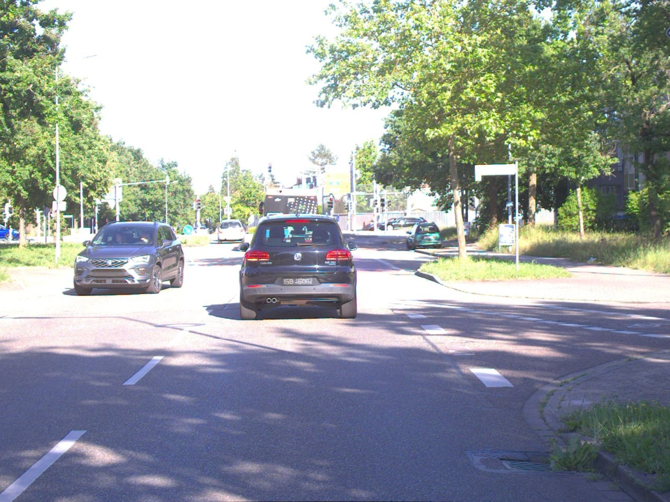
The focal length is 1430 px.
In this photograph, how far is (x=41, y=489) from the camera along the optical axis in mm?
8383

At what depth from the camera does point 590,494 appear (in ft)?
27.6

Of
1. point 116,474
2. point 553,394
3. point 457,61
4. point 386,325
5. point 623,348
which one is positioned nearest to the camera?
point 116,474

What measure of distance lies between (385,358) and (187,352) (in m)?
2.57

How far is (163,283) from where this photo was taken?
31.5 metres

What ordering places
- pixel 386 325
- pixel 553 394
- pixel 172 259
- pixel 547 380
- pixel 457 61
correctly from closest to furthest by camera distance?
pixel 553 394
pixel 547 380
pixel 386 325
pixel 172 259
pixel 457 61

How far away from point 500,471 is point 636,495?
1.16m

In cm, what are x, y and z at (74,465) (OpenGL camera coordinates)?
(-165, -135, -909)

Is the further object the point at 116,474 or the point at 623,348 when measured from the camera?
the point at 623,348

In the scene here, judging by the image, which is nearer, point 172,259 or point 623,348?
point 623,348

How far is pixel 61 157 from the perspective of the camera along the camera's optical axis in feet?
208

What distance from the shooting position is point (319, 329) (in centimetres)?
2088

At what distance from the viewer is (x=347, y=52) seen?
40861mm

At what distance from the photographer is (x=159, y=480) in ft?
28.4

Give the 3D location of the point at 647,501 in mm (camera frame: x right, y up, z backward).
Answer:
(1736, -1385, -7988)

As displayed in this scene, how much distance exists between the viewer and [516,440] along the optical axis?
1041 centimetres

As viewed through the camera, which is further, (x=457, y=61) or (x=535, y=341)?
(x=457, y=61)

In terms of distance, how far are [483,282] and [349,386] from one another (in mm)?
21927

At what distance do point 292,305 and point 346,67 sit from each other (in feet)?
66.2

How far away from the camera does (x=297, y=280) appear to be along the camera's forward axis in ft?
70.5

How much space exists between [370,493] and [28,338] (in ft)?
41.1

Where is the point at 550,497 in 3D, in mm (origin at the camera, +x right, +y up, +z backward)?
(1235, -1407, -8254)

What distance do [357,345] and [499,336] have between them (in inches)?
88.3
